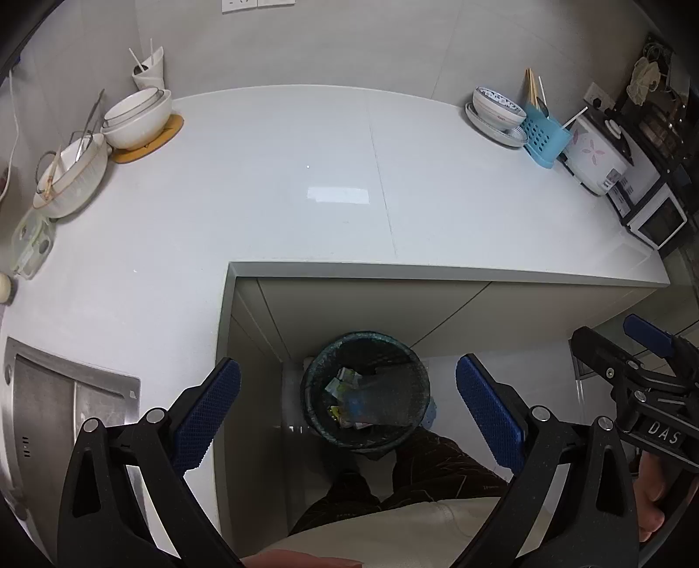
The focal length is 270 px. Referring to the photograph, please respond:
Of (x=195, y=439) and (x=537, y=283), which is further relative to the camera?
(x=537, y=283)

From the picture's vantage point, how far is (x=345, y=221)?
13.75 inches

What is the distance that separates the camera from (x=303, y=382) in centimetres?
56.6

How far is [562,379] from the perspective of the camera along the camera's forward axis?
1126mm

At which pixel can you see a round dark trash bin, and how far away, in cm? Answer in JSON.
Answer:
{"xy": [366, 390], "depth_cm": 73.5}

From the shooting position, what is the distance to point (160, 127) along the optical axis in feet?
1.278

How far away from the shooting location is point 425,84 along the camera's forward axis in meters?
0.547

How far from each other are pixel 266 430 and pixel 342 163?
64.8 cm

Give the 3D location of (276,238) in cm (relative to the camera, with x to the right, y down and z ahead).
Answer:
(-8.8, -6.1, 32.6)

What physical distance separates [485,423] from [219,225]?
0.358 m

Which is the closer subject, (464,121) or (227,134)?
(227,134)

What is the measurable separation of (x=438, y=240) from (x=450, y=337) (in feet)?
1.649

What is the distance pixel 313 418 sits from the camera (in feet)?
1.722

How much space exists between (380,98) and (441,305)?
52.1 cm

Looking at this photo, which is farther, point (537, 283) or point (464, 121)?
point (464, 121)

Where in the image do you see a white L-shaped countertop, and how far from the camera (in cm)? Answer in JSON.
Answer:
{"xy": [262, 196], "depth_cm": 35.5}

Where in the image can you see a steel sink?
[48,402]

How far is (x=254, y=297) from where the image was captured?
440mm

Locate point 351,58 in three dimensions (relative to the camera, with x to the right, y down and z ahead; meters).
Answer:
(0.012, -0.567, 0.486)

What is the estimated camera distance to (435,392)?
106.6 centimetres
